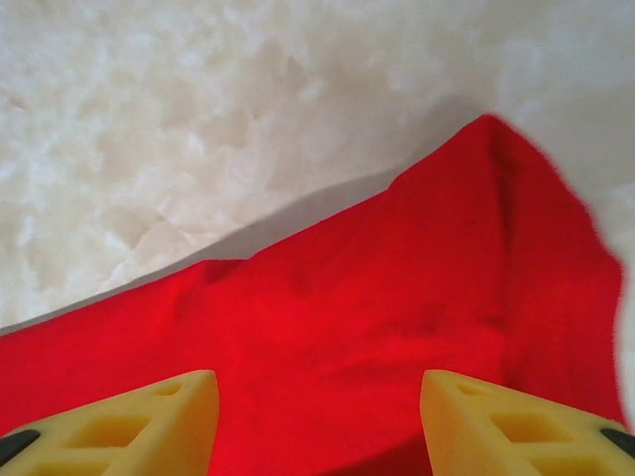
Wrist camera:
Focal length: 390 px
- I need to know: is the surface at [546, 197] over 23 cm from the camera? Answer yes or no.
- no
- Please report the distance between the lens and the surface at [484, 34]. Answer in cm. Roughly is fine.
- around 19 cm
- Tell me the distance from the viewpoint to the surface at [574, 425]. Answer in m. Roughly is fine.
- around 0.06 m
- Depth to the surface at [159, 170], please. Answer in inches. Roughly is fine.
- around 10 in
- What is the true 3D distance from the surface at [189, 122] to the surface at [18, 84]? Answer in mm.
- around 176 mm
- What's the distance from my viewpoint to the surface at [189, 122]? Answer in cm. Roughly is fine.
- around 24 cm
